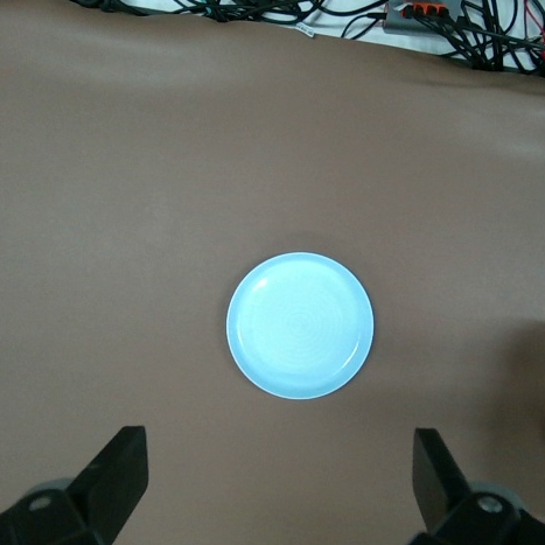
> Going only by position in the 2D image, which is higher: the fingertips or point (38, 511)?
The fingertips.
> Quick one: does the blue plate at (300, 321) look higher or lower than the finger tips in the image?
Higher.
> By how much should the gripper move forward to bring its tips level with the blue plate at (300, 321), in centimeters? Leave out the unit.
42.2
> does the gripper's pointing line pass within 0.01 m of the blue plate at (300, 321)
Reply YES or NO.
NO.
